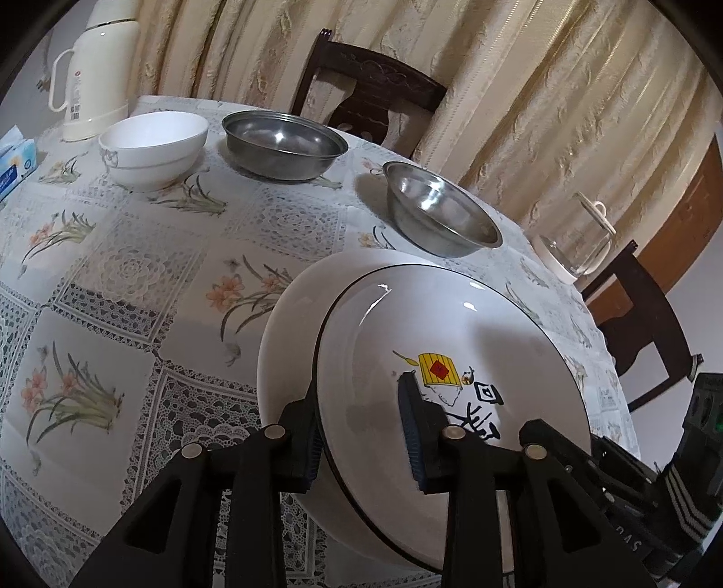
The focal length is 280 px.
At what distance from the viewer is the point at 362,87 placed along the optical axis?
557mm

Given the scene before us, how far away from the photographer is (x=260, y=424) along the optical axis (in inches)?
4.94

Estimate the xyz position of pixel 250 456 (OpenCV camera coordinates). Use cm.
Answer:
(-3.0, 4.0, 6.3)

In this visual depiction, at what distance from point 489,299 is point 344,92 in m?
0.72

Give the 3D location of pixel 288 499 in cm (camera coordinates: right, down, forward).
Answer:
(-3.5, 9.2, 10.6)

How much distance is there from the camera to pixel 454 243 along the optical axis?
0.878 ft

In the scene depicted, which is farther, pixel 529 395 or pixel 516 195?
pixel 516 195

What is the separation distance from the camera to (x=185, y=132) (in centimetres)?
20.2

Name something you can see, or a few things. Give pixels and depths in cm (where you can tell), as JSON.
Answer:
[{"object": "cream thermos", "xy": [94, 68]}, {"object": "plain white plate", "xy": [289, 326], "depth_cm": 12.2}, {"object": "glass kettle", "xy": [574, 244]}, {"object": "white bowl", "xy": [153, 144]}]

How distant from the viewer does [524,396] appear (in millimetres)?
163

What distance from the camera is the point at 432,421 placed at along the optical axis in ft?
0.28

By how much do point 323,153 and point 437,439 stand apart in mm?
327

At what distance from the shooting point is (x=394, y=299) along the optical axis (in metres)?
0.16

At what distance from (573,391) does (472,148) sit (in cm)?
64.5

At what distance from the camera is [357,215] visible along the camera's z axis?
28.6 cm

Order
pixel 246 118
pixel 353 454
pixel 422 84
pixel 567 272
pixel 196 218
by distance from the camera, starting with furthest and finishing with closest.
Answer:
pixel 422 84, pixel 567 272, pixel 246 118, pixel 196 218, pixel 353 454

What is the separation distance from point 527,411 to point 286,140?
37.4 centimetres

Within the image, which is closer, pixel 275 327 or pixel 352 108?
pixel 275 327
